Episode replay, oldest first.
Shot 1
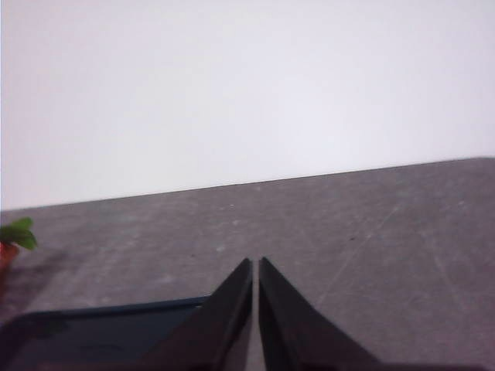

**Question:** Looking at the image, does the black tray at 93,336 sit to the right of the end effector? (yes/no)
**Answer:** no

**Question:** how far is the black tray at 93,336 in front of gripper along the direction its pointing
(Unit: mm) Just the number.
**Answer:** 166

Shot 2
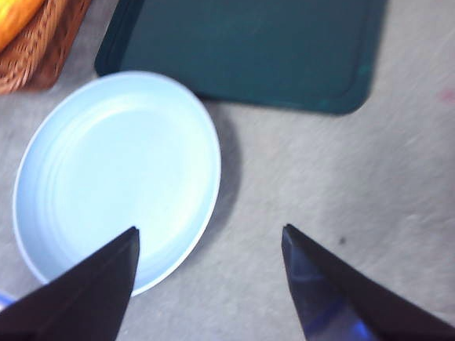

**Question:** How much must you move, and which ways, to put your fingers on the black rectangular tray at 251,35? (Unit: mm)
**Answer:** right 37, up 54, forward 237

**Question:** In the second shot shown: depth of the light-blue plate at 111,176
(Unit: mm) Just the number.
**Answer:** 328

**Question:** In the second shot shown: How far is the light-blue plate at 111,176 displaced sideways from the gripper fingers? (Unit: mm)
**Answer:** left 92

